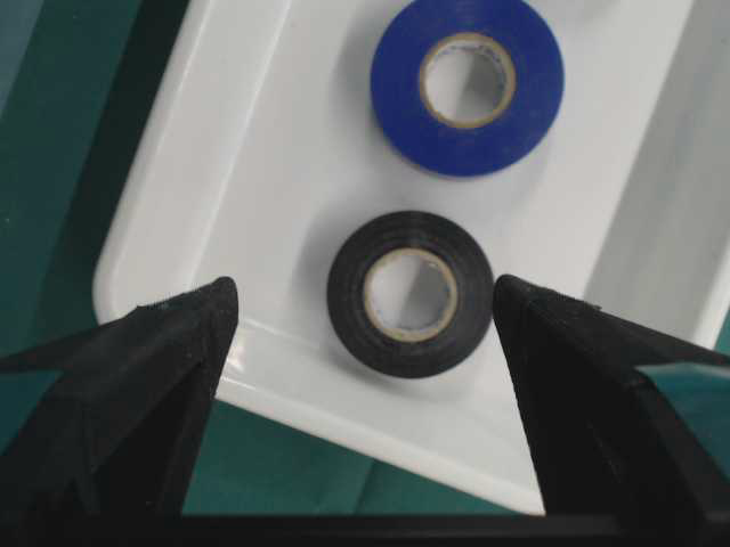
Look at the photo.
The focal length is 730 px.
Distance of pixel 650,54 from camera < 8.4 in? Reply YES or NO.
NO.
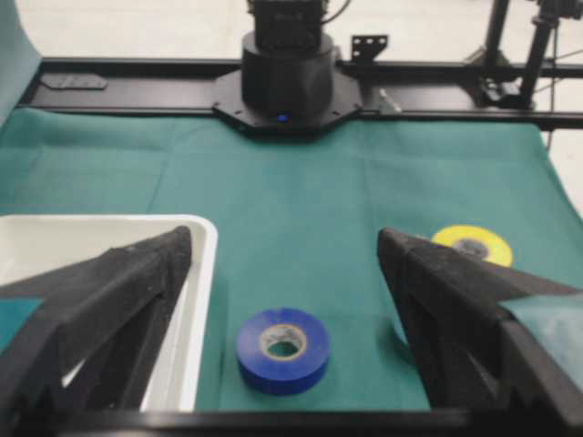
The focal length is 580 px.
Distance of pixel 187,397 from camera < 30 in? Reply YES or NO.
YES.
